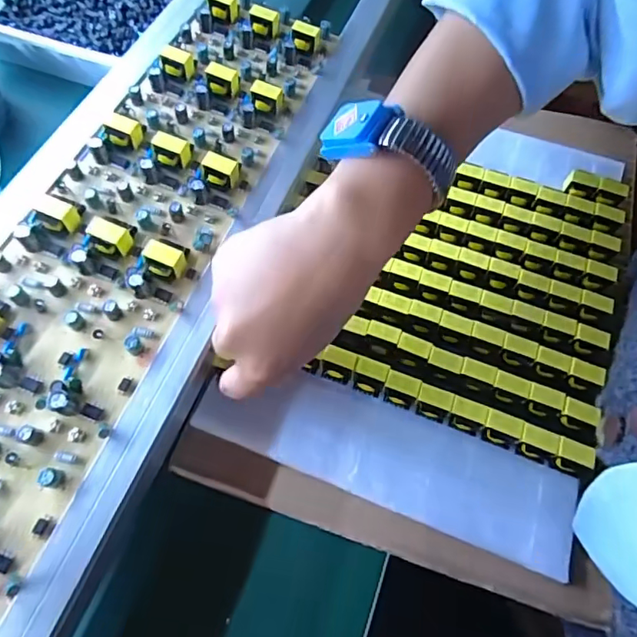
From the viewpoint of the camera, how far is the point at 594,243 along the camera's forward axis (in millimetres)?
338

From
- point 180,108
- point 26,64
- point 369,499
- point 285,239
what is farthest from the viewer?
point 26,64

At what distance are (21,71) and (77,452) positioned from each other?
1.253ft

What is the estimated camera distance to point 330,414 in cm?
32.0

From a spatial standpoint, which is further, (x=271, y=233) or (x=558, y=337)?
(x=558, y=337)

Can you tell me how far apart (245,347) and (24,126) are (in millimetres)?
357

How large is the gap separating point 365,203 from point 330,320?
0.058 m

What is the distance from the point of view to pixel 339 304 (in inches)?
9.64

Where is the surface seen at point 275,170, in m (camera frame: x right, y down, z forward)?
(-0.028, -0.100, 0.332)

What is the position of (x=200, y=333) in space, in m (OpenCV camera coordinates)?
(-0.065, 0.005, 0.297)

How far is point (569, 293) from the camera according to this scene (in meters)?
0.325

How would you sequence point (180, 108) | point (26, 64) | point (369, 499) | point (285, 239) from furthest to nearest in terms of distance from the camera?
point (26, 64) → point (180, 108) → point (369, 499) → point (285, 239)

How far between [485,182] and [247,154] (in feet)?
0.564

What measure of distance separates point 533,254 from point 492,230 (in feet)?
0.101

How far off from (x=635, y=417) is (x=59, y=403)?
27.1 centimetres

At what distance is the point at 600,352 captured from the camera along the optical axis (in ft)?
1.025

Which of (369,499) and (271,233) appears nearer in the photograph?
(271,233)

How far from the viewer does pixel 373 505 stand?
30.7 cm

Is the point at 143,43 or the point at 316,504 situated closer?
the point at 316,504

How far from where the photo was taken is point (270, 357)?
0.803 feet

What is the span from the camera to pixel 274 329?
241mm

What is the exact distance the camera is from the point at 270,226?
0.815 feet

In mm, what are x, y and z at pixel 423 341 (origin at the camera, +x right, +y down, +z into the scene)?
(64, 11, 317)
